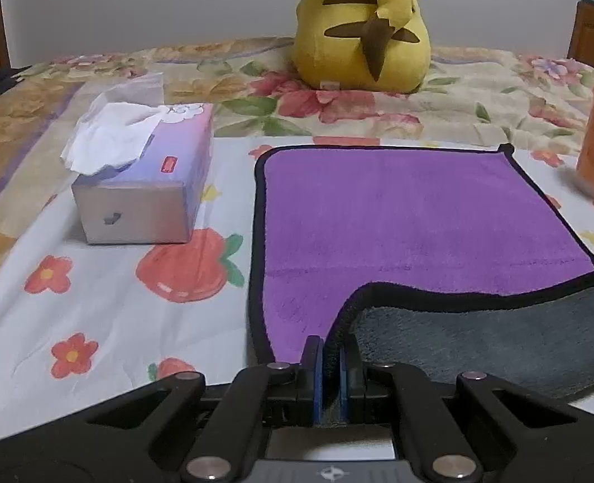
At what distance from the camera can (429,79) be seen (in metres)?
0.696

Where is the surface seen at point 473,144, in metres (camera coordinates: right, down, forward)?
(0.229, -0.129, 0.500)

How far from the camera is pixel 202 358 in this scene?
223 millimetres

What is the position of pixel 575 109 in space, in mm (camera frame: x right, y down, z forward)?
(559, -275, 677)

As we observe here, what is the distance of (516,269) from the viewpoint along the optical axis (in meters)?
0.280

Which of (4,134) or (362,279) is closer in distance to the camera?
(362,279)

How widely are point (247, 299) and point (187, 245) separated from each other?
71mm

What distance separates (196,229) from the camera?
0.314m

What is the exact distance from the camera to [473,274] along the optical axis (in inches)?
10.89

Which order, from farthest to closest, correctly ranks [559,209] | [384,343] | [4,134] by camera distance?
[4,134] → [559,209] → [384,343]

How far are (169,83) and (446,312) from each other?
639 mm

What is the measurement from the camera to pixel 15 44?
4.280 ft

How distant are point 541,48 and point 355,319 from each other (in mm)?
1926

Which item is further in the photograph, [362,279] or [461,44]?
[461,44]

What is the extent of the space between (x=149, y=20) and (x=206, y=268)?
1465 mm

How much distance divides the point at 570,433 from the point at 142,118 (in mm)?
347

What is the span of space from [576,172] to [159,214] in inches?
17.25

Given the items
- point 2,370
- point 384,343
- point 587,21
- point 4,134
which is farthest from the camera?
point 587,21

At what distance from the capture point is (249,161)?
39.7 cm

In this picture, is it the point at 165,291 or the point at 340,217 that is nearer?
the point at 165,291

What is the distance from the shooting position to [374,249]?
11.58 inches

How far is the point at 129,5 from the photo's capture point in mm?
1302

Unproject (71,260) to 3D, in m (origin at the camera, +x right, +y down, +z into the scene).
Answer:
(-0.169, 0.013, 0.279)
